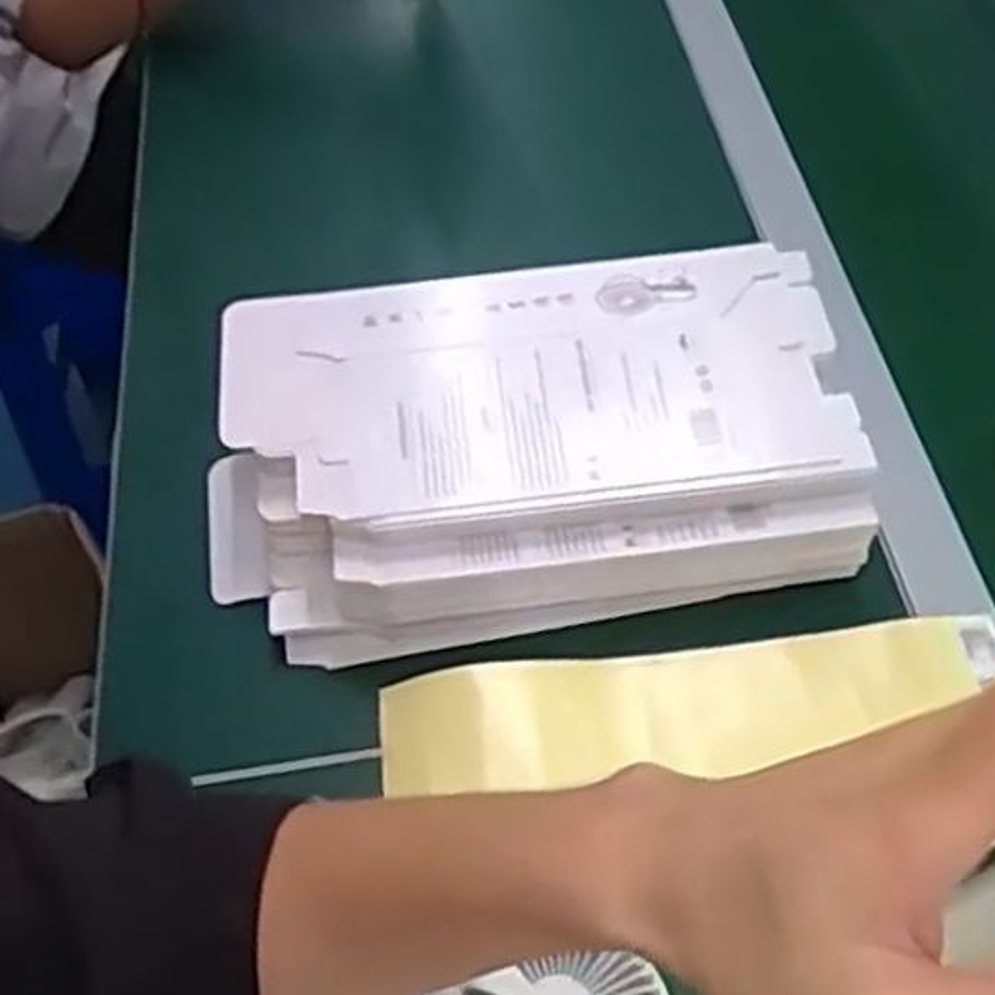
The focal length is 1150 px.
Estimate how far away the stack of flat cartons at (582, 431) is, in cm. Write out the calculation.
Opposite edges: (210, 492), (863, 423)
Real size: about 33.7 cm
Size in the image = sqrt((863 - 210)^2 + (492 - 423)^2) = 657 px
Depth = focal length * real size / size in the image = 1150 * 33.7 / 657 = 59.0 cm
